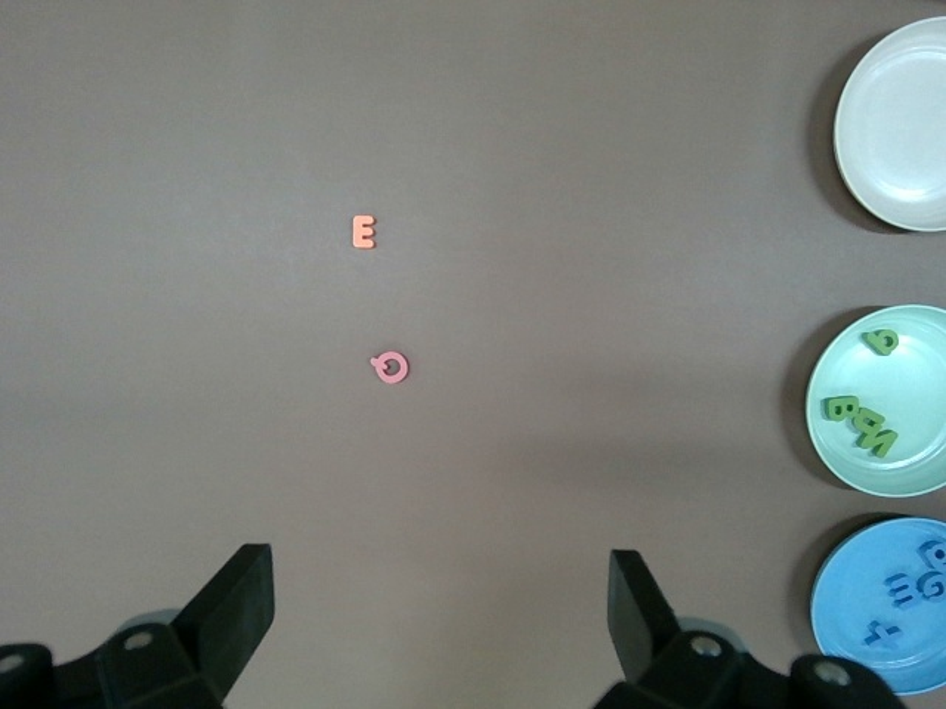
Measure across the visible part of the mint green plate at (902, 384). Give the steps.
Actual size ≈ 18.8 cm
Edge pixels: (875, 312), (875, 494)
Size in pixels = 494 - 312 = 182 px
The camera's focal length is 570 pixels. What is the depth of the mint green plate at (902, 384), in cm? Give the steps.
Distance from the camera = focal length · actual size / size in pixels = 570 · 18.8 / 182 = 58.9 cm
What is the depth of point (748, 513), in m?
0.612
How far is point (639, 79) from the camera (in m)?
0.563
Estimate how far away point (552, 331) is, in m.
0.591
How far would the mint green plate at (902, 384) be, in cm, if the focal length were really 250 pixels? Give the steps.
Distance from the camera = focal length · actual size / size in pixels = 250 · 18.8 / 182 = 25.8 cm
